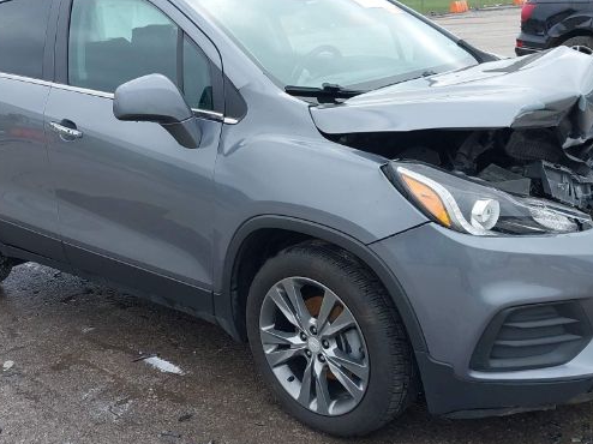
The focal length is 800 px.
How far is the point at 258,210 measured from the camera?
3.19m

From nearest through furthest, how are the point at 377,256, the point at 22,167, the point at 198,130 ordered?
the point at 377,256 < the point at 198,130 < the point at 22,167

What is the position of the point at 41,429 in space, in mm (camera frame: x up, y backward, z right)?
(-909, -3516, -1119)

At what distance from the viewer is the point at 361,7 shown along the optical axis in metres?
4.34

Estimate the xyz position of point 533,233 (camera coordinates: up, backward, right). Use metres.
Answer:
(-0.04, -2.78, 0.82)

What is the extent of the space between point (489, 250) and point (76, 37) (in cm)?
248

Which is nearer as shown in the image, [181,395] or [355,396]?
[355,396]

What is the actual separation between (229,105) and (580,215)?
4.84 ft

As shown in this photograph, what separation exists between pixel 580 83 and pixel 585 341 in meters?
1.11

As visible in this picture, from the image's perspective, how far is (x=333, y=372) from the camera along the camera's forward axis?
3192mm

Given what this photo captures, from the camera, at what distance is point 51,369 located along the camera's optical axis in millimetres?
4091

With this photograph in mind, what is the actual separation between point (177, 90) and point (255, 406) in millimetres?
1438

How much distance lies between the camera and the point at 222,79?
135 inches

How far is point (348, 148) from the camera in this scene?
3.05m

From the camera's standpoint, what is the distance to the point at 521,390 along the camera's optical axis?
9.16 feet

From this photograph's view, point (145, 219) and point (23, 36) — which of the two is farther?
point (23, 36)

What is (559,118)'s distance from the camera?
3.04 meters

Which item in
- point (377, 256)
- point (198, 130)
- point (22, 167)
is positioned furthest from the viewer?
point (22, 167)

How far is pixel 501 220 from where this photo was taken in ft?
9.19

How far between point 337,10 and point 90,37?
4.16ft

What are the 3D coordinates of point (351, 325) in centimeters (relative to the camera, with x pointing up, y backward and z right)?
(-40, -306, 21)

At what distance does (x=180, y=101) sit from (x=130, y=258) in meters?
0.93

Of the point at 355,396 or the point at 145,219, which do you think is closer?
the point at 355,396
